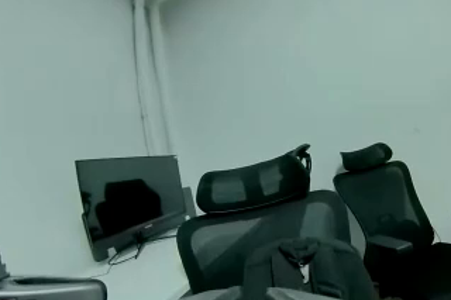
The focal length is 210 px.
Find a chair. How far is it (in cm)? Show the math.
Position in the image: (250, 189)
Endpoints: (180, 243), (333, 192)
Size in the image = √((333 − 180)² + (243 − 192)²) = 161 px
True size ≈ 53.4 cm
Depth = focal length × true size / size in the image = 210 × 53.4 / 161 = 69.7 cm
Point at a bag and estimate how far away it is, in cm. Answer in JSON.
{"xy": [320, 268], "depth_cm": 48.4}
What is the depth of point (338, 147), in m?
1.413
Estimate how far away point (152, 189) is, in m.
1.139
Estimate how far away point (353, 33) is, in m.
1.325
